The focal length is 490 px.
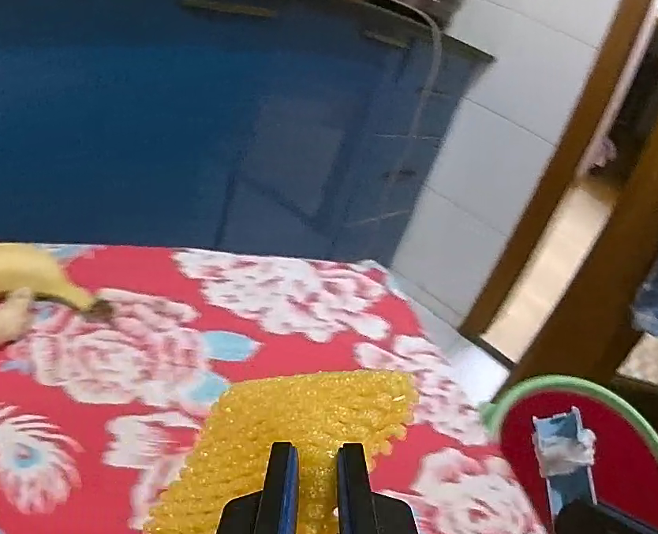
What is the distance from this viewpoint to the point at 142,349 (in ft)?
0.962

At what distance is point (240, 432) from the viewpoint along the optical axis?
0.443 ft

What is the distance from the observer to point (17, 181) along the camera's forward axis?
47.4 cm

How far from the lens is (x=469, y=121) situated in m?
1.280

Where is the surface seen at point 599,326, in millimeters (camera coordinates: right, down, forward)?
(492, 94, 785)

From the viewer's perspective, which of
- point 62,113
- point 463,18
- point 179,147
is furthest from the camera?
point 463,18

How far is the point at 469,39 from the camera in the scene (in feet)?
3.991

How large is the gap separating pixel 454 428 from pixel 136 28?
529 millimetres

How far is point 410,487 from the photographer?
0.265m

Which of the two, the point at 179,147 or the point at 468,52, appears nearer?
the point at 179,147

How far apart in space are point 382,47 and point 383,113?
16.9 centimetres

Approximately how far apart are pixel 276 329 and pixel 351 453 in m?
0.247

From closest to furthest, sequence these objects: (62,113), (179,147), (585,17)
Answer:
(62,113) < (179,147) < (585,17)

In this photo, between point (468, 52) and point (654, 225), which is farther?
point (468, 52)

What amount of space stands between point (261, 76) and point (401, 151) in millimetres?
548

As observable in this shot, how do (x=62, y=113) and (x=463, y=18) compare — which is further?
(x=463, y=18)

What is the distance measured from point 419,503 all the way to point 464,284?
1218 millimetres

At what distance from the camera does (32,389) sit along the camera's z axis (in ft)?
0.779

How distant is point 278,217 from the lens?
3.037 feet

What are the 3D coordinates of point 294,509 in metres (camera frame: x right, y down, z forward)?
(-0.007, 0.050, 0.093)

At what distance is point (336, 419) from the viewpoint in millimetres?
129

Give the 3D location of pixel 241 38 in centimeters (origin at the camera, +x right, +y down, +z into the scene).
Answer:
(-11.8, -32.0, 61.6)

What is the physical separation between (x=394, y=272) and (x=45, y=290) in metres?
1.318
